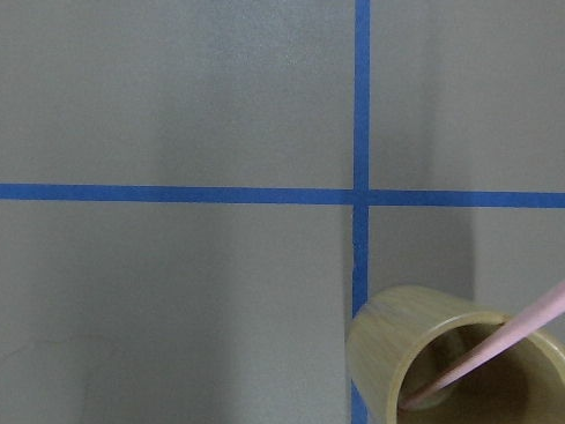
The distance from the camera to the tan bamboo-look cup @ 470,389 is 12.1 inches.
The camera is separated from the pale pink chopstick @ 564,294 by 6.7 inches.
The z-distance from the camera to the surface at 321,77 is 13.6 inches.
